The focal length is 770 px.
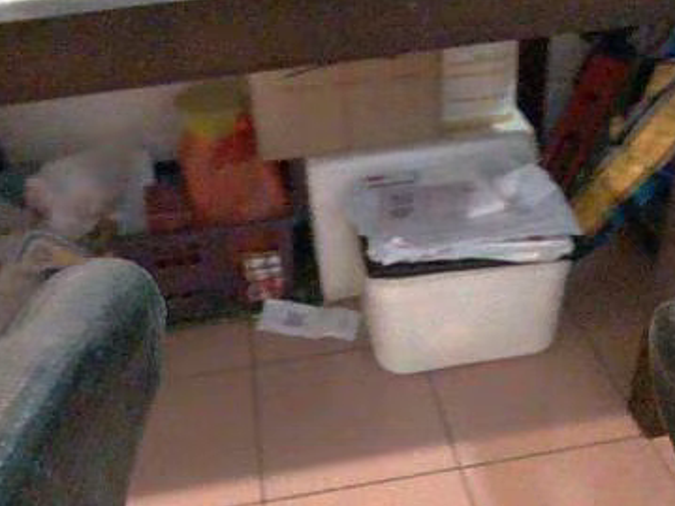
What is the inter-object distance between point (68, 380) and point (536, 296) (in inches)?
44.32

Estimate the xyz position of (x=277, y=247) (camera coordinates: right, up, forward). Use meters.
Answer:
(-0.103, 0.010, 1.331)

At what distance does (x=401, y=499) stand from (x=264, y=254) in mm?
491

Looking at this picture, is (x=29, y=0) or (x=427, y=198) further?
(x=427, y=198)

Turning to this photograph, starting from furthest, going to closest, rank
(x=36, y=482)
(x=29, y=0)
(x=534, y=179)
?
(x=534, y=179), (x=29, y=0), (x=36, y=482)

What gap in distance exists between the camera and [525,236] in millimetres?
1079

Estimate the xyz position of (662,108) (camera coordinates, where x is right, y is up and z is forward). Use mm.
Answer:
(449, 200, 1052)

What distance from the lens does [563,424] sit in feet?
3.688

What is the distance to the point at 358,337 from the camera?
132.2 centimetres

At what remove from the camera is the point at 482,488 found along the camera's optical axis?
104.6cm

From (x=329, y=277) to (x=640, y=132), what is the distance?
0.558 metres

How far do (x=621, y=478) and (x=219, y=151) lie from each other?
77.6 centimetres

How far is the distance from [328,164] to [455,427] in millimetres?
452

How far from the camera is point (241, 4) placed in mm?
654

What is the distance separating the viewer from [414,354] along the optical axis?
3.963 feet

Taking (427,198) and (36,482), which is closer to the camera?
(36,482)

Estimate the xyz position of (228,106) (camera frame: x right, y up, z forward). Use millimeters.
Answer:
(-171, 231, 1225)

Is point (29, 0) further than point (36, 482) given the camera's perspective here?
Yes

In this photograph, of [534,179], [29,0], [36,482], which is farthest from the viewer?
[534,179]

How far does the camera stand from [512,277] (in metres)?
1.119

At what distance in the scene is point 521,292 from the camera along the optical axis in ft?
3.748

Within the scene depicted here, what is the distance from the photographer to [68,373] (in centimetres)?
7.3

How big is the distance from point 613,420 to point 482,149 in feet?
1.506
